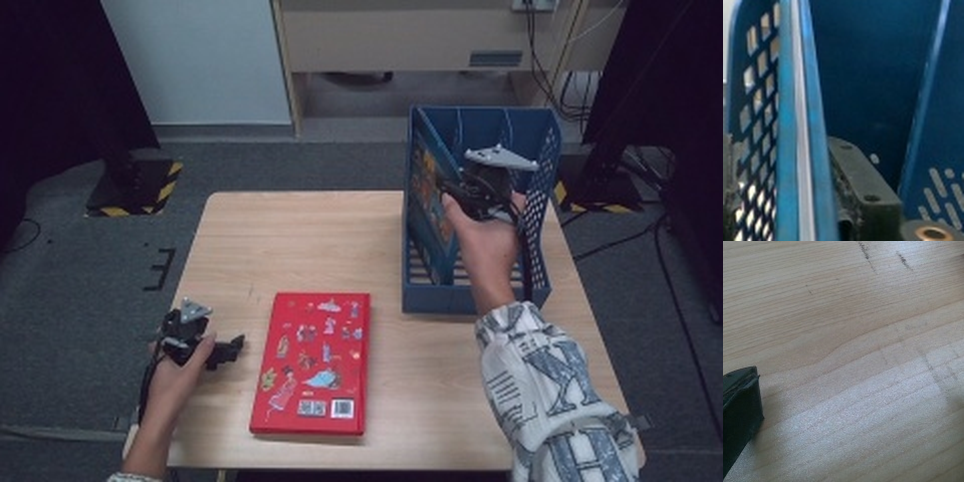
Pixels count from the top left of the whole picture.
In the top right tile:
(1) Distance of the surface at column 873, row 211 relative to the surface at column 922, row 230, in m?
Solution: About 0.009m
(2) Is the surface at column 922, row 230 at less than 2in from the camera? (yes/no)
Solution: No
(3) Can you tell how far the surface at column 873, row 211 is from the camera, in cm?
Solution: About 7.6cm
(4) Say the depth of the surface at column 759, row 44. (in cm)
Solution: About 21.0cm
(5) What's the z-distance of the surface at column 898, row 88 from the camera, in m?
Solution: About 0.274m
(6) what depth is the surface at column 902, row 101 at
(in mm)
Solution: About 280mm
